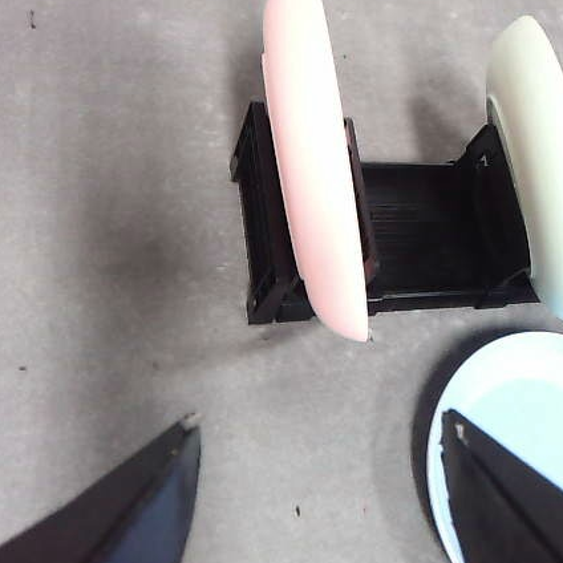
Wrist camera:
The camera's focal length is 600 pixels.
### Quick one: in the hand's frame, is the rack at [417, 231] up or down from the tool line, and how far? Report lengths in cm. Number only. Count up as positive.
-4.9

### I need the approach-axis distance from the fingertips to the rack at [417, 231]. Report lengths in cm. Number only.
33.4

